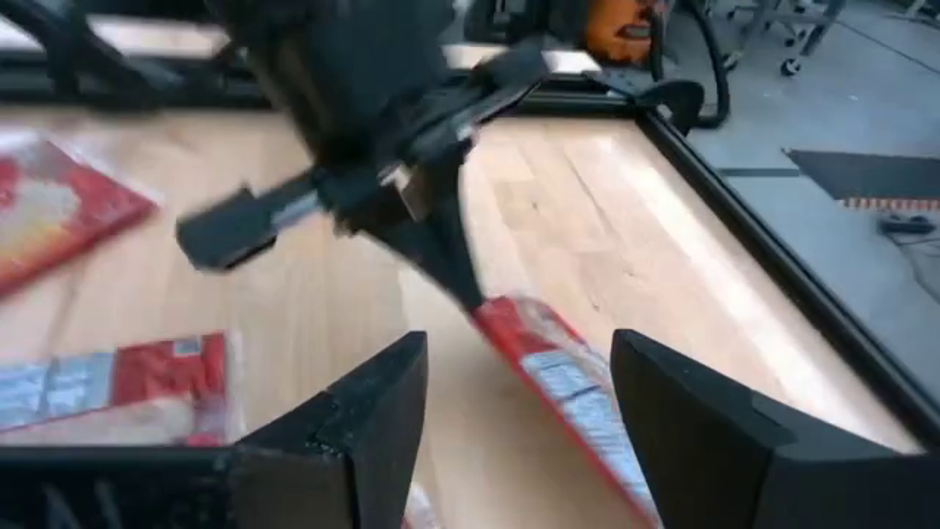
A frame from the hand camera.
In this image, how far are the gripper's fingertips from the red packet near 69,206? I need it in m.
0.335 m
